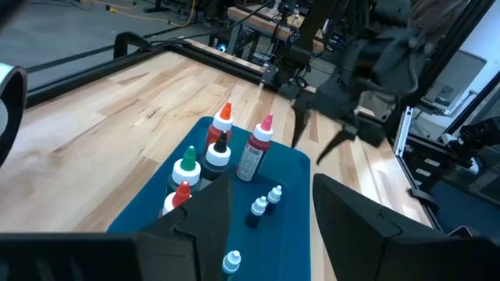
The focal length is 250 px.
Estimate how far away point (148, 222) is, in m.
0.30
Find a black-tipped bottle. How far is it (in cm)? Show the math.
Position in the image: (214, 163)
Endpoints: (201, 160), (229, 160)
Apparent size = 229 - 201 = 28 px
Real size ~ 3.2 cm
Distance = focal length * real size / apparent size = 250 * 3.2 / 28 = 28.6 cm
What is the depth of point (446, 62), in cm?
65.9
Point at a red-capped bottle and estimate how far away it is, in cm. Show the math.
Position in the image: (258, 145)
Endpoints: (247, 142), (266, 151)
Apparent size = sqrt((266 - 247)**2 + (151 - 142)**2) = 21 px
Real size ~ 3.3 cm
Distance = focal length * real size / apparent size = 250 * 3.3 / 21 = 39.3 cm
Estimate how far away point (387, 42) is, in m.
0.32
